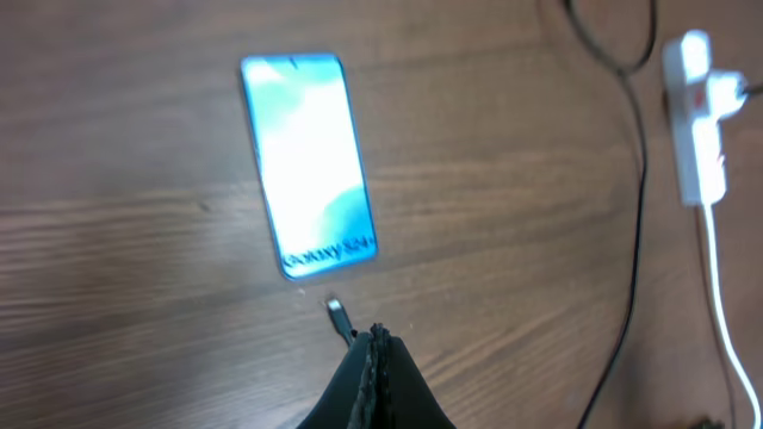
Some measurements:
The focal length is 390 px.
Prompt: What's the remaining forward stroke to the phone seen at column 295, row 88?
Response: ~21.8 cm

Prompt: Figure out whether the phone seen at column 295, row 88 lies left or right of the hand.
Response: Left

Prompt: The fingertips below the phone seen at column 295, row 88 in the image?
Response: Yes

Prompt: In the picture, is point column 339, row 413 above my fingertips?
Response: No

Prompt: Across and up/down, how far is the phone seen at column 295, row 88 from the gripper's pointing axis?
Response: 6.3 cm to the left; 3.2 cm up

